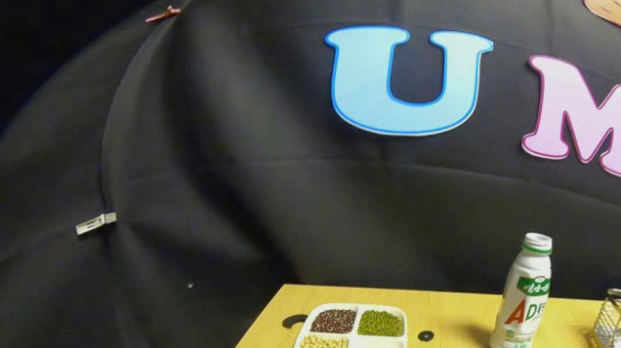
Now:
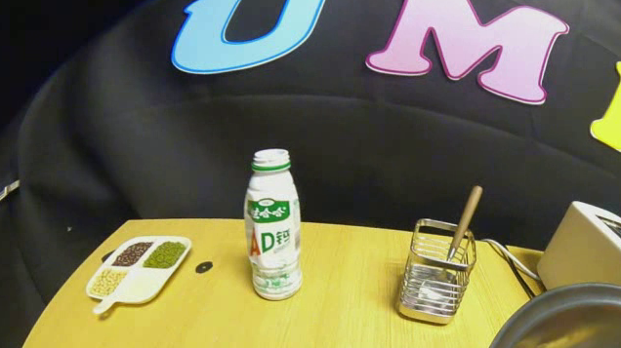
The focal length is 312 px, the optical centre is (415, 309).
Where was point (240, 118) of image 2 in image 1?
[413, 188]
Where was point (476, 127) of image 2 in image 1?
[600, 204]
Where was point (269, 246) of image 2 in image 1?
[531, 315]
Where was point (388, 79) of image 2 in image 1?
[539, 162]
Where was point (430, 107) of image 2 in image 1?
[568, 188]
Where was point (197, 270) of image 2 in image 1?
[421, 338]
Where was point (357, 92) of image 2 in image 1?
[515, 172]
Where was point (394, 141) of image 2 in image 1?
[546, 219]
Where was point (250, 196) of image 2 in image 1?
[523, 273]
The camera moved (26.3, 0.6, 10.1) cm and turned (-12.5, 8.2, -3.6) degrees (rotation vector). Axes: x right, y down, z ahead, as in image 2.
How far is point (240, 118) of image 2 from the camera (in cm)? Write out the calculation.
In image 1: (413, 188)
Lens distortion: too large to triangulate
Depth by eye ≈ 39.6 cm
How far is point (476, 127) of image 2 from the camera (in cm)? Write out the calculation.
In image 1: (600, 204)
Lens distortion: too large to triangulate
Depth by eye ≈ 50.7 cm
